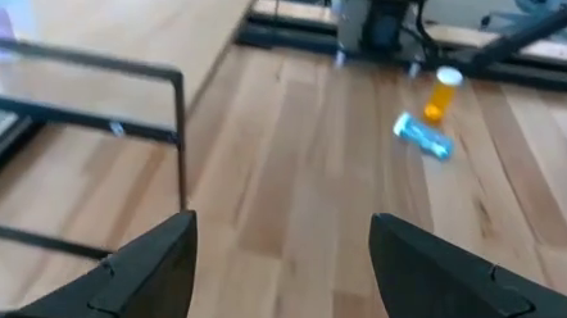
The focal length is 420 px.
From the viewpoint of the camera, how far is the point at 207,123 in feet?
1.536

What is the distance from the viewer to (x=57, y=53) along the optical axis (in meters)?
0.204

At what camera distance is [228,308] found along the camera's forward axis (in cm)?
30.4

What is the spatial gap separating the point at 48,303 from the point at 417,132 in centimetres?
45.7

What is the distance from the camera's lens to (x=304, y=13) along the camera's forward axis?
71.9 centimetres

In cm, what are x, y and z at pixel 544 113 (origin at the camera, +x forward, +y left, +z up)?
(57.1, -34.4, 6.0)

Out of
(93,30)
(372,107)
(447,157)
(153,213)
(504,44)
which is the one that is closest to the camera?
(93,30)

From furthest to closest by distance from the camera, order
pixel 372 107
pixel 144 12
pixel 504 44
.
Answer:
pixel 504 44 → pixel 372 107 → pixel 144 12

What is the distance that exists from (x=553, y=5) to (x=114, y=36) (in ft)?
9.387

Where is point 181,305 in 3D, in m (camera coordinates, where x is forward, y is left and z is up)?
(0.087, 0.022, -0.031)

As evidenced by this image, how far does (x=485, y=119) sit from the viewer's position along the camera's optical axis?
543 mm

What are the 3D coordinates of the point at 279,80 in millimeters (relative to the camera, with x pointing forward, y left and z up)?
(558, 7, 105)

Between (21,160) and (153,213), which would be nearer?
(153,213)

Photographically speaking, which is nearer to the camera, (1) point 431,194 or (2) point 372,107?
(1) point 431,194

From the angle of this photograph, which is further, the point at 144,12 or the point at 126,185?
the point at 126,185

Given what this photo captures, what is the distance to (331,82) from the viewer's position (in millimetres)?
567

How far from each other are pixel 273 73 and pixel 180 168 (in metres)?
0.356

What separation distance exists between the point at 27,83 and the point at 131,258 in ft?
0.706

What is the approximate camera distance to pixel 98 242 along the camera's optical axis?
1.084ft

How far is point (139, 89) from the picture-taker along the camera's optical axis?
24.7 cm

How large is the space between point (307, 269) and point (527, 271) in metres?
0.191

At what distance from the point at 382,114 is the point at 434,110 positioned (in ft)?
0.198

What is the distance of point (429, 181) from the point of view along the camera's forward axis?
0.439 metres
